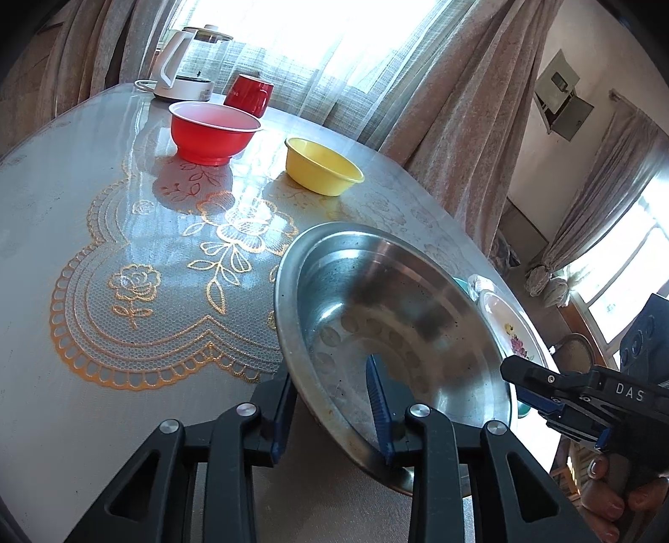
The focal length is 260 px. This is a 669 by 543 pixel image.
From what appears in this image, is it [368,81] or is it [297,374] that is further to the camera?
[368,81]

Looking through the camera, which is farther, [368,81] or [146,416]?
[368,81]

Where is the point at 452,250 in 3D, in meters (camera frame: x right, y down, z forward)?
(0.232, -0.043, 0.473)

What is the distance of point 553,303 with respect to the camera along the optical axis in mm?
1532

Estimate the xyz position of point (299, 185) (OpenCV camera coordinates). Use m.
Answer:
(-0.044, -0.110, 0.318)

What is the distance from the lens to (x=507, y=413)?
117 mm

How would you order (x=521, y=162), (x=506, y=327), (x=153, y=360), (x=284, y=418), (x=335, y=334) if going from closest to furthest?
(x=284, y=418) → (x=153, y=360) → (x=335, y=334) → (x=506, y=327) → (x=521, y=162)

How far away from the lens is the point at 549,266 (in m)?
1.564

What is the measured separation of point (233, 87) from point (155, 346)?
51.1cm

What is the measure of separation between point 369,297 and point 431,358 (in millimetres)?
68

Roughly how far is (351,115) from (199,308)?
1.138 m

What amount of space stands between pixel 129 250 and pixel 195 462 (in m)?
0.137

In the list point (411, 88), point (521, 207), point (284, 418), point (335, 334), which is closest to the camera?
point (284, 418)

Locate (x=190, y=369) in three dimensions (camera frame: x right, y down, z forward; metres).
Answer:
(-0.071, 0.047, 0.107)

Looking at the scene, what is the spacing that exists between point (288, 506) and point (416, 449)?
2.88 inches

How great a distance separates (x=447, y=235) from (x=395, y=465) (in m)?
0.536

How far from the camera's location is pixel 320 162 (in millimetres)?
368

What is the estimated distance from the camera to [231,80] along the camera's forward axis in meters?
0.714

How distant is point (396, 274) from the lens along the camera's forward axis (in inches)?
7.44

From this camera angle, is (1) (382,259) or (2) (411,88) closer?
(1) (382,259)

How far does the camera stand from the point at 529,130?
57.27 inches

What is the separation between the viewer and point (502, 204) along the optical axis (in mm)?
1259

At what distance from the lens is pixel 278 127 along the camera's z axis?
489mm
